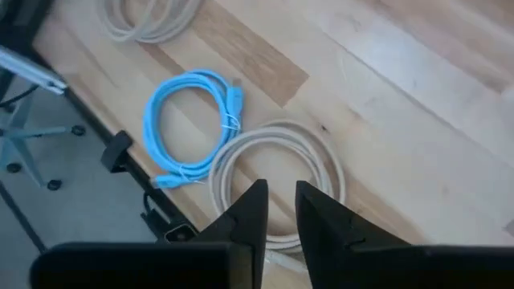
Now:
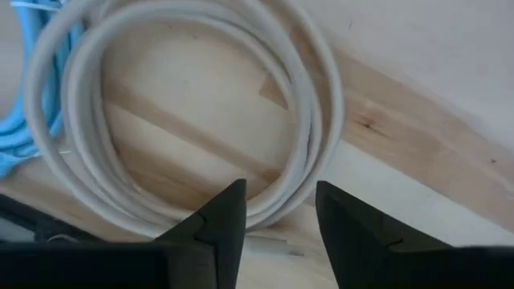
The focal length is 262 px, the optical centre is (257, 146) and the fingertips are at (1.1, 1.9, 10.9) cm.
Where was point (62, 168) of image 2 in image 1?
[212, 191]
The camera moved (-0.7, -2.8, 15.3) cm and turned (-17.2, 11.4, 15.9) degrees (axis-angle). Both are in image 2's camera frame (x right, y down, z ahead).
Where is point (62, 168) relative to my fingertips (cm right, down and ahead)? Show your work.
Match in image 1: (212, 191)
Lens distortion: small
With the camera's turn undone = (212, 191) rotated by (17.2, -11.4, -15.9) degrees = (161, 131)
Disparity in x = 161 − 62 = 99 px
Pixels from centre = 161 − 257 = -96 px
Depth = (focal length × move right − pixels from centre × move ahead) / disparity = (262 × (-0.7) − (-96) × 15.3) / 99 = (-183.4 − (-1468.8)) / 99 = 1285.4 / 99 = 13.0 cm
Right of the camera = (x − centre x) × depth / focal length = (62 − 257) × 13.0 / 262 = -9.7 cm
Down from the camera = (y − centre y) × depth / focal length = (168 − 146) × 13.0 / 262 = 1.1 cm
From the fingertips = (right, down, depth) − fingertips = (-9.7, 1.1, 13.0) − (1.1, 1.9, 10.9) = (-10.8, -0.8, 2.1) cm
Between the fingers? no
